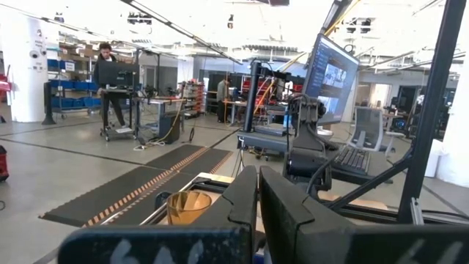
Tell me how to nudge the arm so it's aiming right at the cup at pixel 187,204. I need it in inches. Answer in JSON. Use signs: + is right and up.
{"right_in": -4.6, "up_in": -10.4}
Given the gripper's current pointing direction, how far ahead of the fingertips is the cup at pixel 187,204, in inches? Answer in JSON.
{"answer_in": 13.2}
